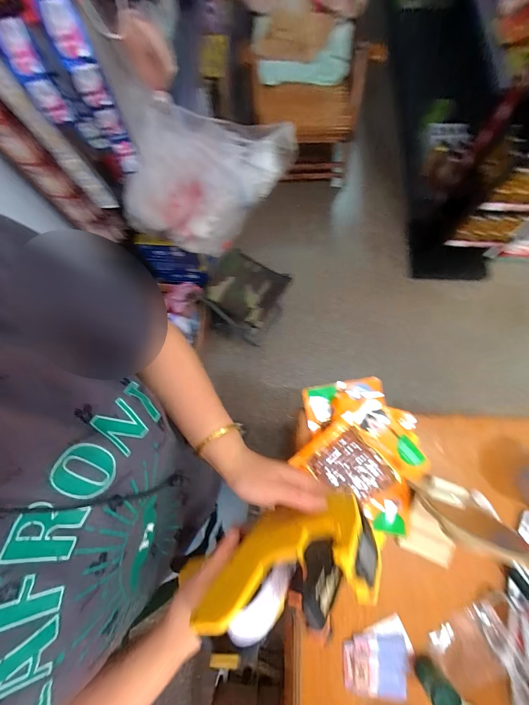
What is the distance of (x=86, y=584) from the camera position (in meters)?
0.199

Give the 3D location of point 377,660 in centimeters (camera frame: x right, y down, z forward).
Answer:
(18.5, 50.7, 47.0)

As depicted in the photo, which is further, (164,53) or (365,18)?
(365,18)

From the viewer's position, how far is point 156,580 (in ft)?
0.967

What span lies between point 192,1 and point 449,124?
117.8 centimetres

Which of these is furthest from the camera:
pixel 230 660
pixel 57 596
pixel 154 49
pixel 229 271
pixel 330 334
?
pixel 330 334

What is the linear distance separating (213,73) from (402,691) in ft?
5.747

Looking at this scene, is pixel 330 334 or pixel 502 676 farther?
pixel 330 334

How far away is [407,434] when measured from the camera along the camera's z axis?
21.32 inches

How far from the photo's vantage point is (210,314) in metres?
1.275

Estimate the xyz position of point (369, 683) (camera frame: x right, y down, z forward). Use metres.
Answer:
(0.170, 0.536, 0.462)

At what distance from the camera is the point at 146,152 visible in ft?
2.049

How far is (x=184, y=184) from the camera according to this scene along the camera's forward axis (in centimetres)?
69.0

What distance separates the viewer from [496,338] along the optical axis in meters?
1.964

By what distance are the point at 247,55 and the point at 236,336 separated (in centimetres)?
115.3

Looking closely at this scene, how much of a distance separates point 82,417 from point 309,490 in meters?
0.221

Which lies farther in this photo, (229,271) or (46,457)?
(229,271)

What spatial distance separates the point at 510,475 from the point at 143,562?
65.6 cm

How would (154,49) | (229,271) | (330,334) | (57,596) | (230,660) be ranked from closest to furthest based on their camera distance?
(57,596)
(230,660)
(154,49)
(229,271)
(330,334)

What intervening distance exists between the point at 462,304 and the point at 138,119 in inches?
82.73

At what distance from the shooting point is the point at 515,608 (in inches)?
18.71

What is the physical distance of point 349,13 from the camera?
1.135 meters

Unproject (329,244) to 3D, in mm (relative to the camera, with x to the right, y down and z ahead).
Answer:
(355, -591, 1555)
